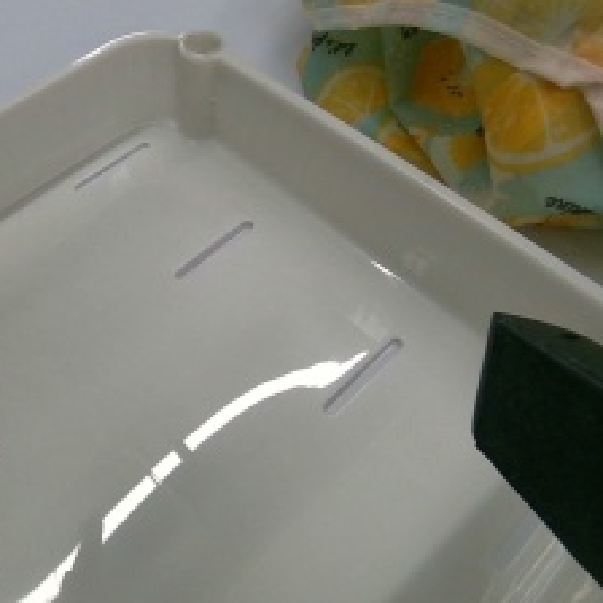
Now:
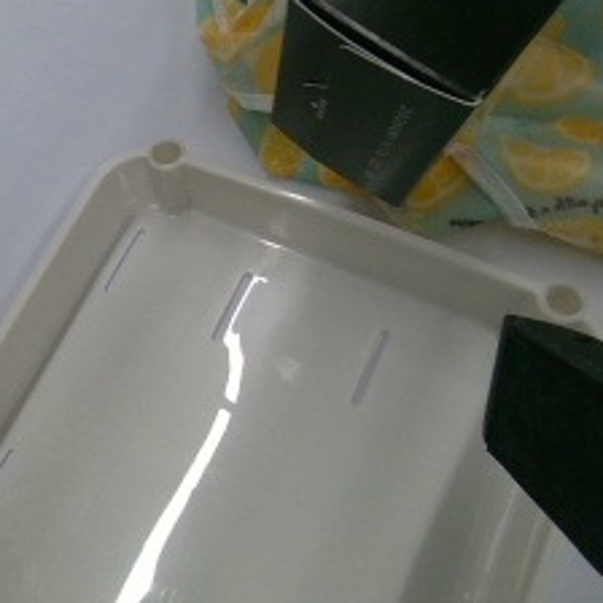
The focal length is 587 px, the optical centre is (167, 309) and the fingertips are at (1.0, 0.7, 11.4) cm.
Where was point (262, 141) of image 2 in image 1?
[325, 87]
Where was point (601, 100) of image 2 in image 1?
out of view
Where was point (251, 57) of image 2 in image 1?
out of view
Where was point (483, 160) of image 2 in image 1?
out of view
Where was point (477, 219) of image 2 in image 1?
[588, 207]
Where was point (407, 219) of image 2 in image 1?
[487, 190]
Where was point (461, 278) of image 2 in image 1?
[529, 283]
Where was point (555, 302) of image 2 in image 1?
out of view
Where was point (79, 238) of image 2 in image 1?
[63, 105]
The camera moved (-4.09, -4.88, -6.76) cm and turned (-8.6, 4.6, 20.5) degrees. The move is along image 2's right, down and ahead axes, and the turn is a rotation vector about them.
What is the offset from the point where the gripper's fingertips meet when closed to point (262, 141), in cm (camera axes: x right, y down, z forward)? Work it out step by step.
Same point in image 1: (325, 87)
Lens distortion: small
Corrected for the turn = (325, 87) rotated by (8.6, -4.6, -20.5) degrees = (178, -52)
Parallax in y = -52 - 141 = -193 px
Pixels from centre = -52 - 309 = -361 px
Depth = (focal length * move down - pixels from centre * move ahead) / parallax = (587 * (-4.88) - (-361) * (-6.76)) / (-193) = (-2864.56 - 2440.36) / (-193) = -5304.92 / (-193) = 27.5 cm
Right of the camera = (x - centre x) * depth / focal length = (262 - 167) * 27.5 / 587 = 4.5 cm
Down from the camera = (y - centre y) * depth / focal length = (141 - 309) * 27.5 / 587 = -7.9 cm
Offset = (right, down, depth) - fingertips = (4.5, -7.9, 27.5) - (1.0, 0.7, 11.4) = (3.5, -8.6, 16.1) cm
Is that point where the fingertips would close? no
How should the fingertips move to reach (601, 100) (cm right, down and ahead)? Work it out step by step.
Same point in image 1: out of view, so can't triangulate
Depth ≈ 20.6 cm
Right of the camera ≈ 15.4 cm
Down from the camera ≈ -7.4 cm
Offset = (right, down, depth) - fingertips = (15.4, -7.4, 20.6) - (1.0, 0.7, 11.4) = (14.4, -8.1, 9.2) cm
Is that point where the fingertips would close? no
